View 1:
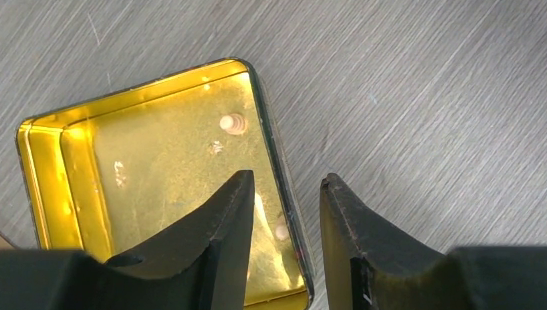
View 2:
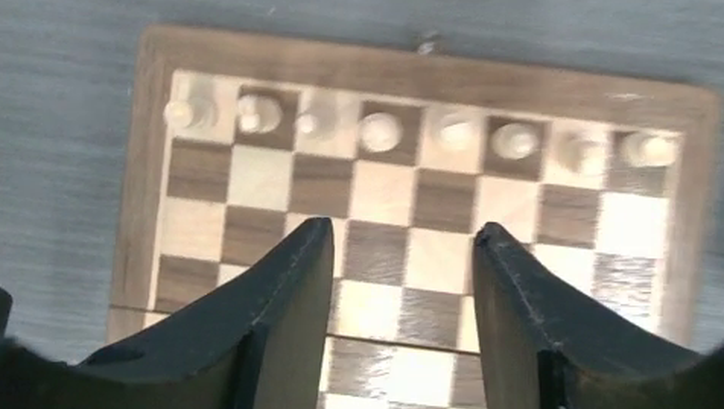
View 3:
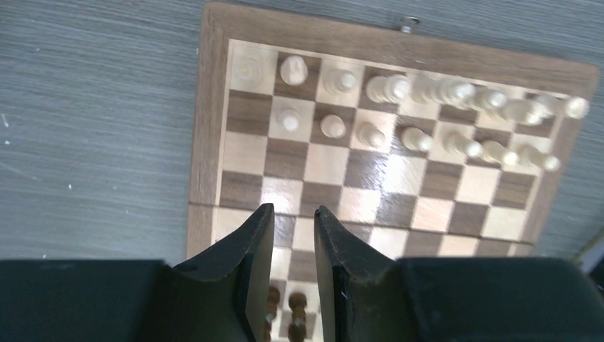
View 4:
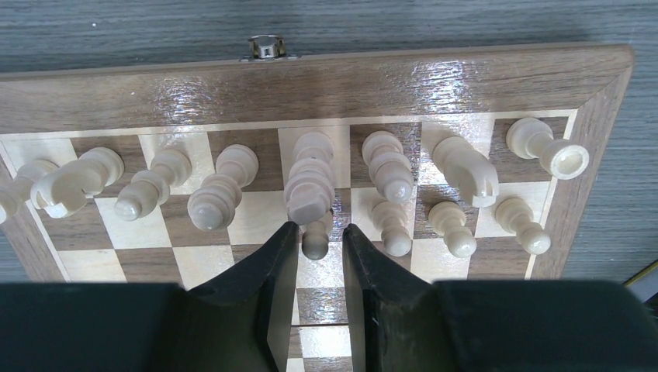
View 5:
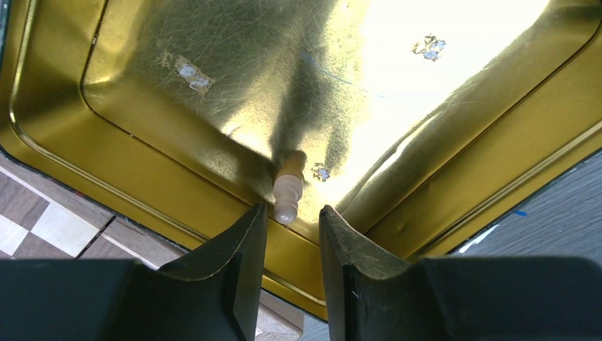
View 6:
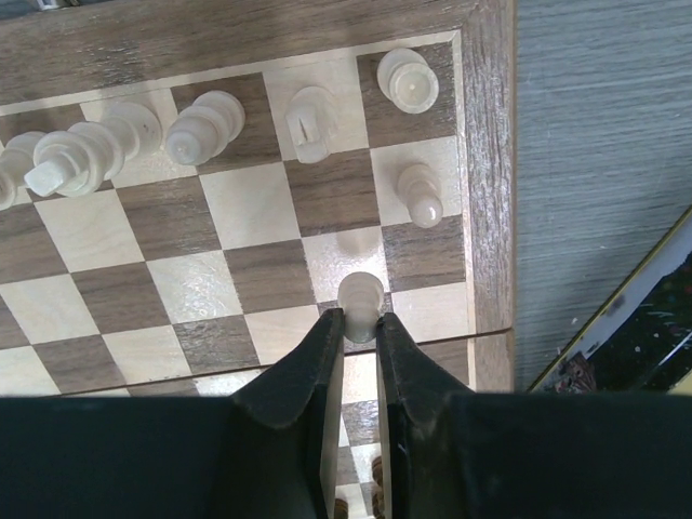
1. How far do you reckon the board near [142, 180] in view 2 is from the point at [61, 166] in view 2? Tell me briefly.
Straight line: 6.1 centimeters.
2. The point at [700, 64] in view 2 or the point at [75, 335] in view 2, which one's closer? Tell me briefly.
That would be the point at [700, 64] in view 2.
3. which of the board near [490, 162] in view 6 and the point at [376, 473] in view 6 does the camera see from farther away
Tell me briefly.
Looks like the point at [376, 473] in view 6.
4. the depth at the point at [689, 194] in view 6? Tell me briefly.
Roughly 19.8 centimeters from the viewpoint.
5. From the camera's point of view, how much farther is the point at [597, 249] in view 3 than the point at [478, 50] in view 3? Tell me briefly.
6.8 centimeters behind.
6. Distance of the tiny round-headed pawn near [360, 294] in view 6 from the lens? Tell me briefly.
Estimated at 15.3 centimeters.
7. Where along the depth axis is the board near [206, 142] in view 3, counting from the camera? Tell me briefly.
Depth: 22.5 centimeters.
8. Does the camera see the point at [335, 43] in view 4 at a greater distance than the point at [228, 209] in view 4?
Yes
